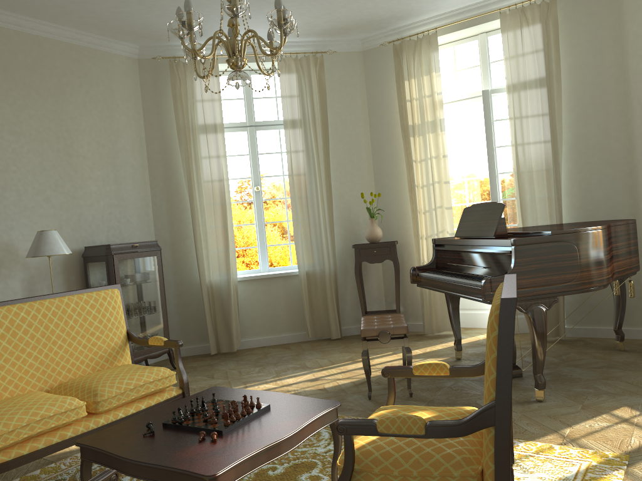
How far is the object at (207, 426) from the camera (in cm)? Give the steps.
Edges: (163, 427), (270, 409)
Actual size ≈ 51.5 cm
Size in the image = sqrt((270 - 163)^2 + (427 - 409)^2) = 109 px
Focal length ≈ 560 px
Distance from the camera = focal length * actual size / size in the image = 560 * 51.5 / 109 = 264.6 cm
